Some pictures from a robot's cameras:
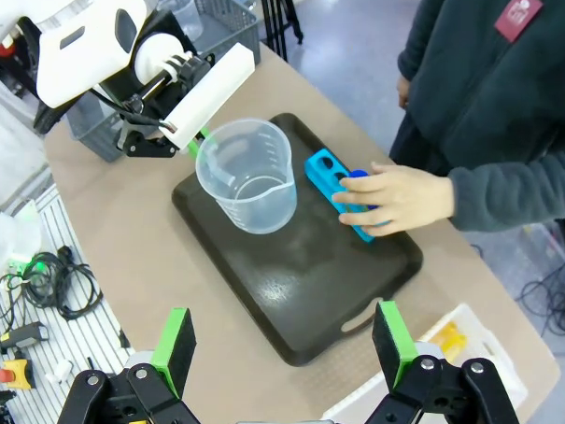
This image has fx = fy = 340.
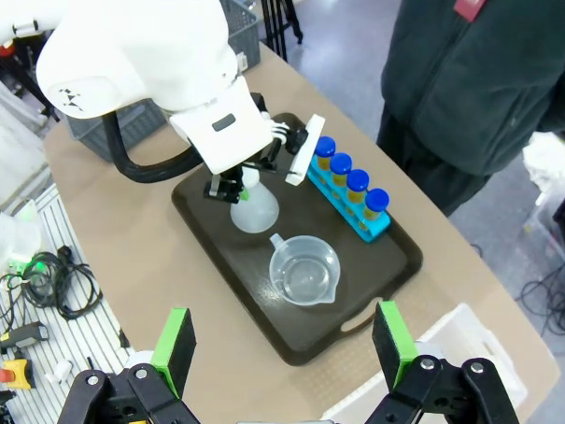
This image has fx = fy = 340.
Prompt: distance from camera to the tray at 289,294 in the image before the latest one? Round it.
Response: 55cm, roughly.

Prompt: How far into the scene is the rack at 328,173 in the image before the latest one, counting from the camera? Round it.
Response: About 56cm from the camera.

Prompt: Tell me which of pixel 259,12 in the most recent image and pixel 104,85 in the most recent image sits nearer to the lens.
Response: That's pixel 104,85 in the most recent image.

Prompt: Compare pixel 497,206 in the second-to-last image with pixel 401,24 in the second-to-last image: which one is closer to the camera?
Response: Pixel 497,206 in the second-to-last image is the nearer one.

